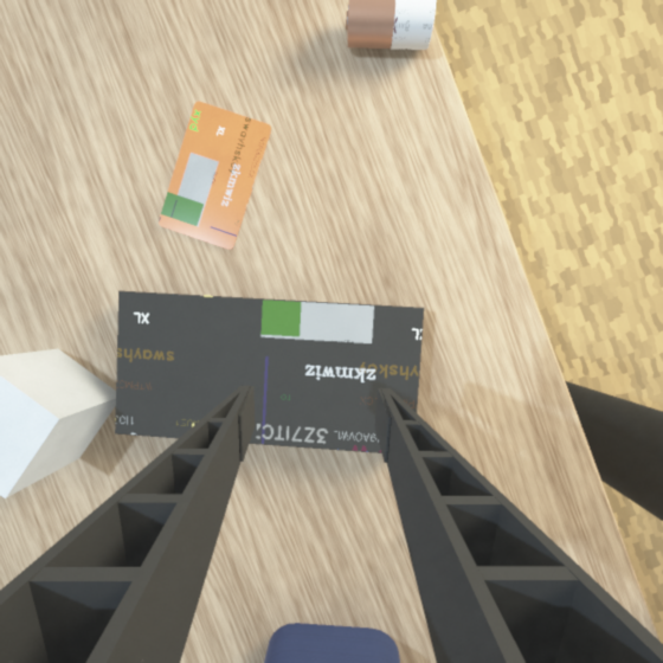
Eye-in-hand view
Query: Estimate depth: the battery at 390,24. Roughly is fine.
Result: Around 21 cm.
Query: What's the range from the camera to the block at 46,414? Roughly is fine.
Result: Around 20 cm.
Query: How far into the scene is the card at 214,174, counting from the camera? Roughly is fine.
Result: Around 24 cm.
